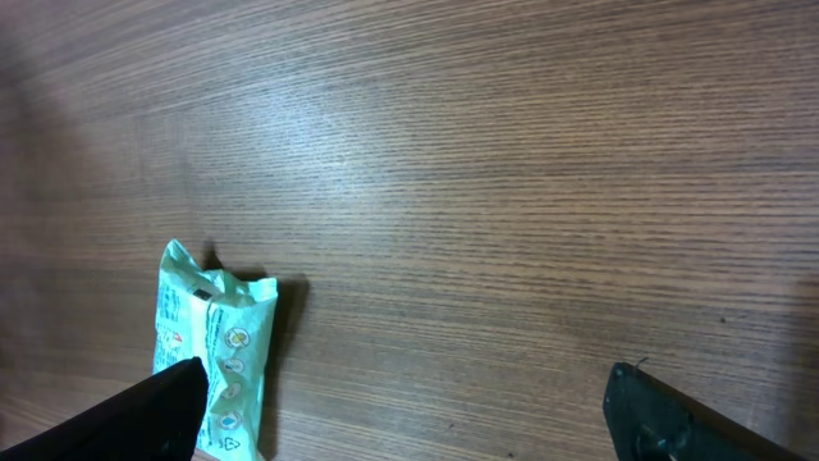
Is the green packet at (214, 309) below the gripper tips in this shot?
no

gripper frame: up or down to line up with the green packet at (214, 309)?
down

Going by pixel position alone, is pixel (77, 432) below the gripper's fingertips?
yes

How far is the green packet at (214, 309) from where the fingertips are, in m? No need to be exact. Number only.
0.15

